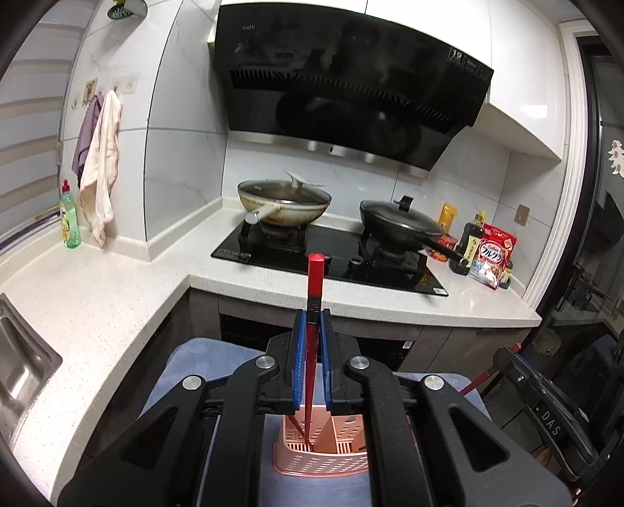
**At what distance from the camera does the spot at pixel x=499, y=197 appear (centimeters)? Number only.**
101.6

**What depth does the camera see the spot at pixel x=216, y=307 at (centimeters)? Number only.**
60.9

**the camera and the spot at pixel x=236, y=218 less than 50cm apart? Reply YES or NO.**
NO

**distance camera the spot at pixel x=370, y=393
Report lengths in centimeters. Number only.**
6.1

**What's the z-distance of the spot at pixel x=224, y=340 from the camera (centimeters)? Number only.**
67.3

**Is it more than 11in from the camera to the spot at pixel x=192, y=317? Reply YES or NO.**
YES

